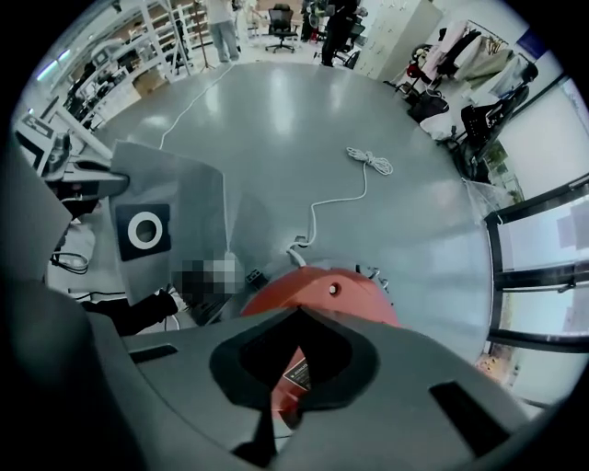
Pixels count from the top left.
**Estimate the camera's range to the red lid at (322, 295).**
0.121 m

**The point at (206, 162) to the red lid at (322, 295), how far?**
0.767 m

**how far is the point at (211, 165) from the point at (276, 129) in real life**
0.401 m

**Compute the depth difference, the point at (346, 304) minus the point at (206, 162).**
-0.433 m

